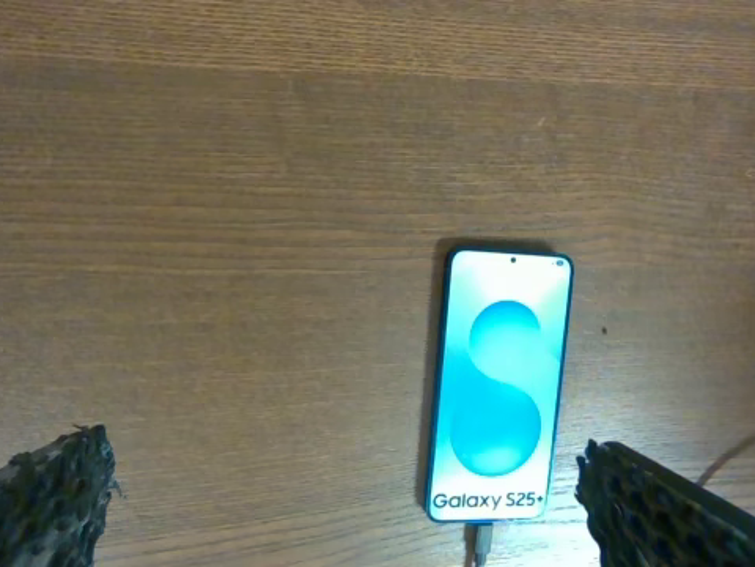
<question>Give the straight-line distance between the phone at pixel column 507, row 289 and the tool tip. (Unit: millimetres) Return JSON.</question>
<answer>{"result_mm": 213}</answer>
